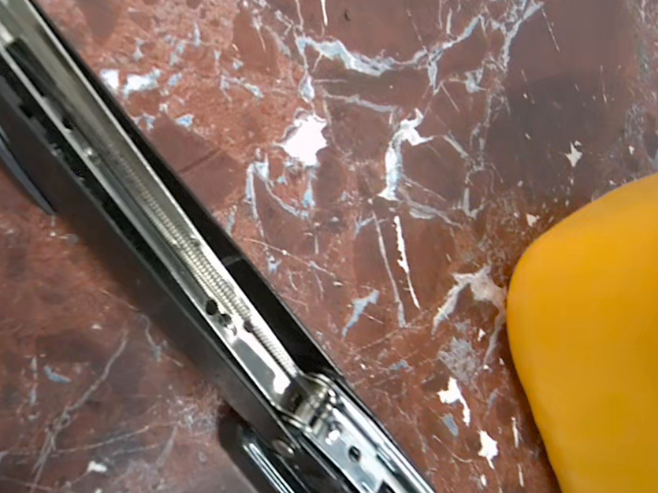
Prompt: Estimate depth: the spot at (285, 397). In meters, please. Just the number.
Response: 0.139

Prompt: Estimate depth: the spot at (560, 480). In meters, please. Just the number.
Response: 0.235

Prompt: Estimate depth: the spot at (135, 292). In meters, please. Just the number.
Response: 0.130

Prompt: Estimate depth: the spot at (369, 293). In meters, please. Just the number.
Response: 0.197

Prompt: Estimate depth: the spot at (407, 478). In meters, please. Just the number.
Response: 0.157

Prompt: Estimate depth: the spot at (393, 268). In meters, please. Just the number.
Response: 0.207

